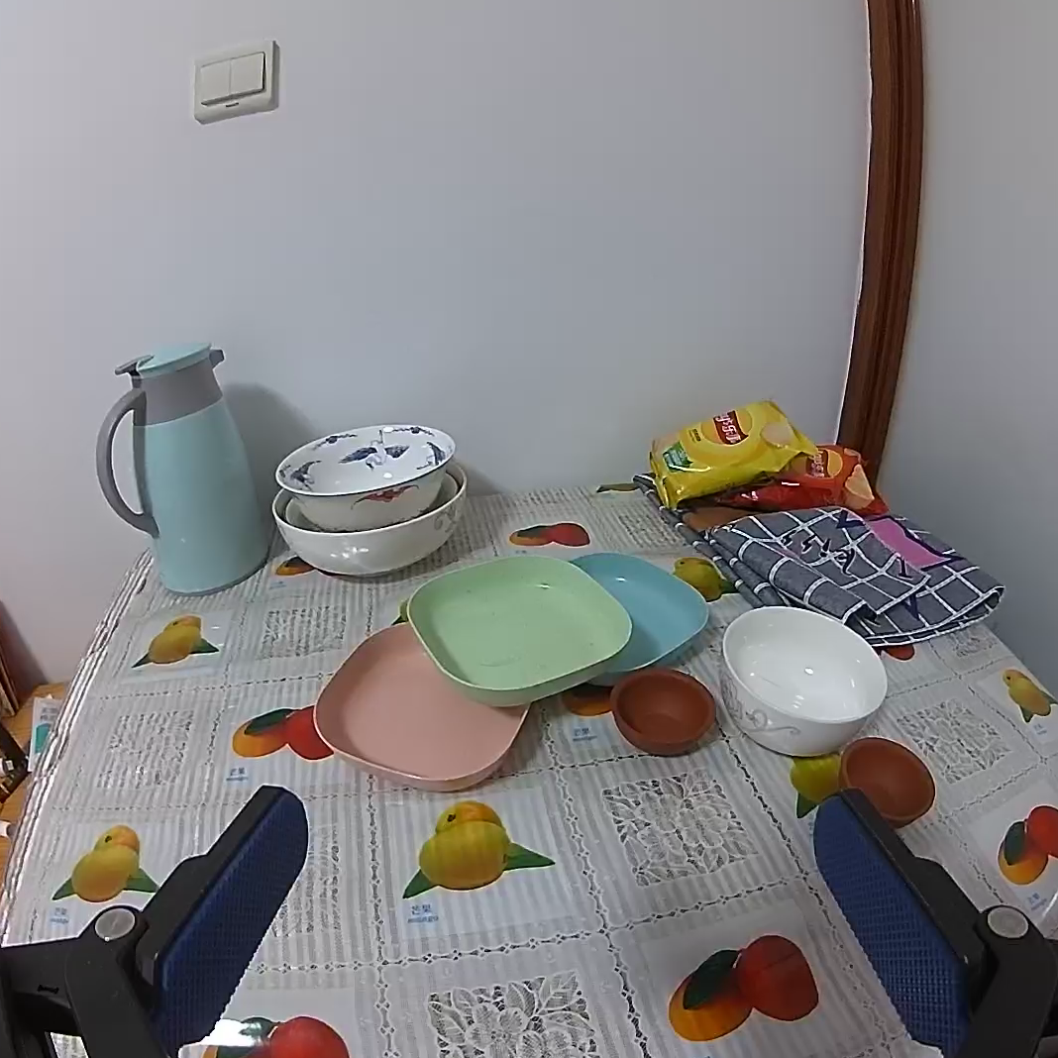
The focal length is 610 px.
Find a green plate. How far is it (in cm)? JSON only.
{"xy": [513, 630], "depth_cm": 45.1}
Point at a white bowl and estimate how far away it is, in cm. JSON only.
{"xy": [799, 684], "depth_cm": 43.8}
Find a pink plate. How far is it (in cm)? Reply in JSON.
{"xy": [392, 715], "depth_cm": 41.6}
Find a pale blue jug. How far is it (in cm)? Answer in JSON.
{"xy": [200, 514], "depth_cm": 50.2}
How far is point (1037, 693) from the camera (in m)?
0.43
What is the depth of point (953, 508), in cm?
67.7
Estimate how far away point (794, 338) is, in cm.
72.1
